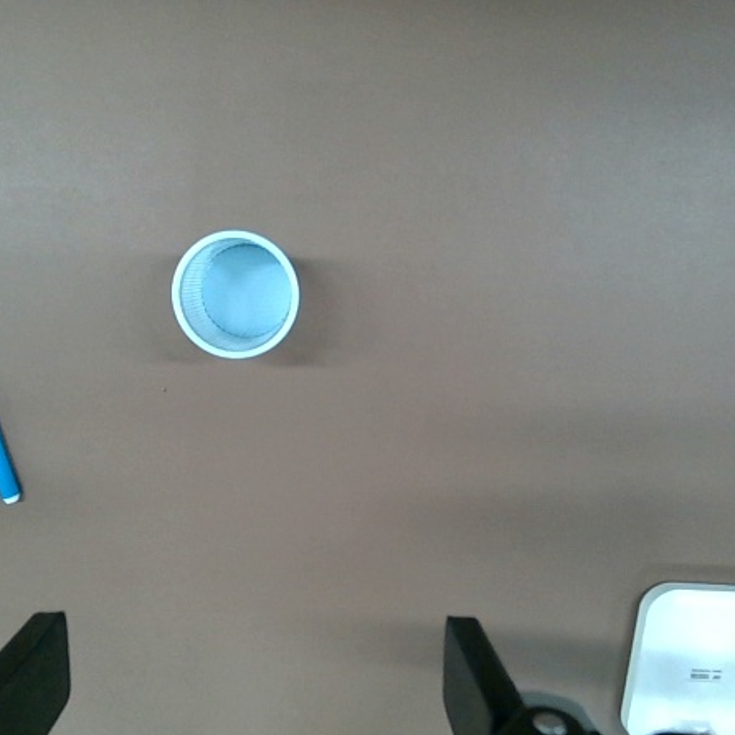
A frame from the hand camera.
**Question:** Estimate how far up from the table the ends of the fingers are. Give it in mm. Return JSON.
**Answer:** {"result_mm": 403}

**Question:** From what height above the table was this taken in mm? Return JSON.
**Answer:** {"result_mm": 553}

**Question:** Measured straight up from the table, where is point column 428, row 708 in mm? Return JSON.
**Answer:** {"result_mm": 0}

